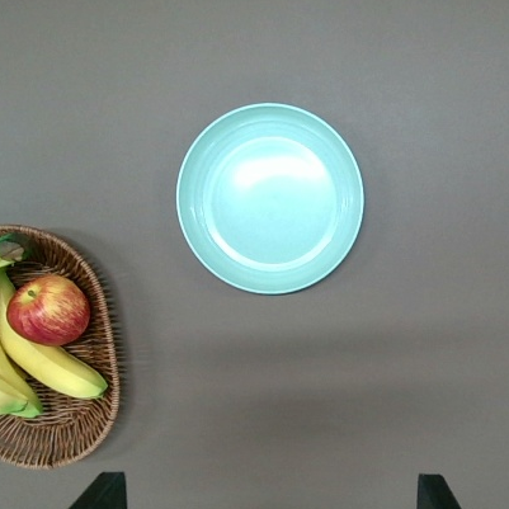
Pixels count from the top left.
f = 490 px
For the red apple to be centred across the width of the image, it must move to the right.
The move from the red apple @ (x=48, y=309) to the plate @ (x=268, y=184) in camera left/right, up/down and forward/back is 21.8 cm to the right, 13.4 cm up and 4.2 cm forward.
